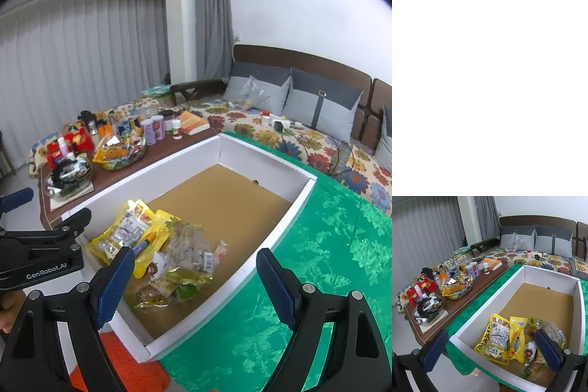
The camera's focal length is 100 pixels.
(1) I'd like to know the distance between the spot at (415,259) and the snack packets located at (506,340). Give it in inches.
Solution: 108.3 in
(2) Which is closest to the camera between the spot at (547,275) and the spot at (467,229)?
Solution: the spot at (547,275)
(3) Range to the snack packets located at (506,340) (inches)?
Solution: 11.1 in
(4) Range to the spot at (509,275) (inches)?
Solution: 25.2 in
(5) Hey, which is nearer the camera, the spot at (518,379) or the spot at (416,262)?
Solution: the spot at (518,379)
